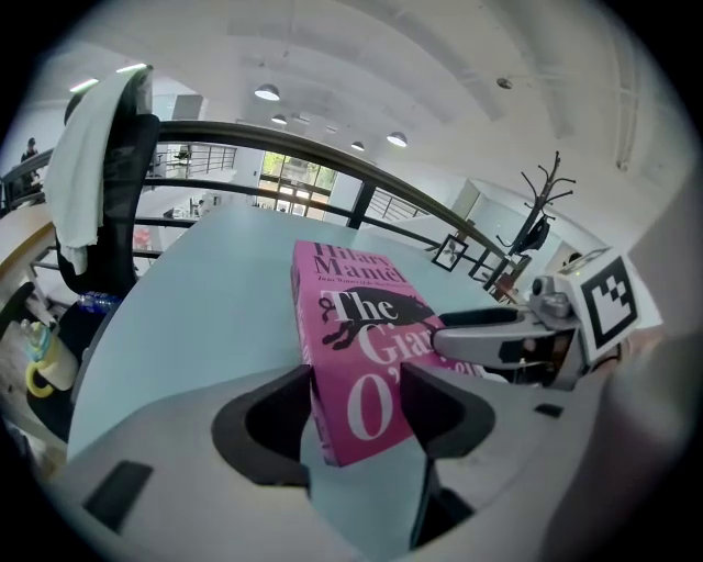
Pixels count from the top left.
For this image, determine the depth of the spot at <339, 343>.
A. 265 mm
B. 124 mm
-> B. 124 mm
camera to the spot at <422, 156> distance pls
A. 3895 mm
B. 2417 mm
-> A. 3895 mm
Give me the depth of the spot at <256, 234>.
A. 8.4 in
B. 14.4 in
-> B. 14.4 in
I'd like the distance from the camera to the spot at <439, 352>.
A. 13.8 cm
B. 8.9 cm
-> A. 13.8 cm
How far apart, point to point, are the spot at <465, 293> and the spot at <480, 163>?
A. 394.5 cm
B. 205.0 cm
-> A. 394.5 cm
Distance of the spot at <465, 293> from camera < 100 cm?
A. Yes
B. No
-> A. Yes
